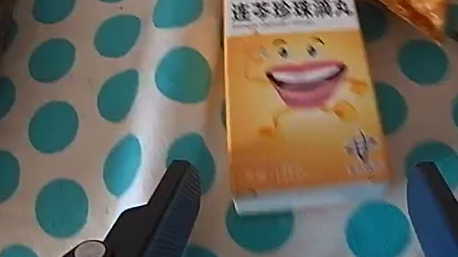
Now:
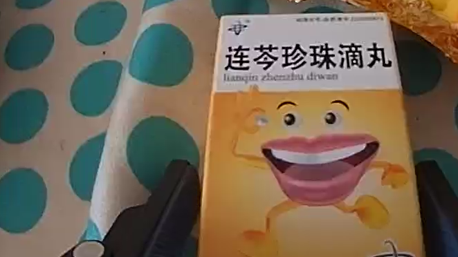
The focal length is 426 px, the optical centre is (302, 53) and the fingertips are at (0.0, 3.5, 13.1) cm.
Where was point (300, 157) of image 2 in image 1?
[293, 77]
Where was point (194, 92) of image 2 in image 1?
[202, 37]
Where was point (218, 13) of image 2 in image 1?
out of view
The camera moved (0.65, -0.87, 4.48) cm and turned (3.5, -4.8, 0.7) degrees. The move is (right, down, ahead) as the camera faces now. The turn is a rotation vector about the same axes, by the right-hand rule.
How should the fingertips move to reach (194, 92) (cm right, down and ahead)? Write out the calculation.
In image 1: (202, 37)
Lens distortion: small
Corrected for the turn = (202, 37) rotated by (-3.5, 4.8, -0.7) degrees = (239, 64)
Parallax in x = 239 - 194 = 45 px
Pixels from centre = 239 - 302 = -63 px
Depth = (focal length · move right - pixels from centre · move ahead) / parallax = (426 · 0.65 - (-63) · 4.48) / 45 = (276.9 - (-282.24)) / 45 = 559.14 / 45 = 12.4 cm
Right of the camera = (x - centre x) · depth / focal length = (194 - 302) · 12.4 / 426 = -3.1 cm
Down from the camera = (y - centre y) · depth / focal length = (92 - 53) · 12.4 / 426 = 1.1 cm
From the fingertips = (right, down, depth) - fingertips = (-3.1, 1.1, 12.4) - (0.0, 3.5, 13.1) = (-3.1, -2.4, -0.7) cm
Would closing now pinch that exact spot? no
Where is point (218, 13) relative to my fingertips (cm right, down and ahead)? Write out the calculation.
In image 1: out of view, so can't triangulate
Depth ≈ 15.6 cm
Right of the camera = (x - centre x) · depth / focal length = (218 - 302) · 15.6 / 426 = -3.1 cm
Down from the camera = (y - centre y) · depth / focal length = (13 - 53) · 15.6 / 426 = -1.5 cm
From the fingertips = (right, down, depth) - fingertips = (-3.1, -1.5, 15.6) - (0.0, 3.5, 13.1) = (-3.1, -5.0, 2.5) cm
Would closing now pinch that exact spot? no
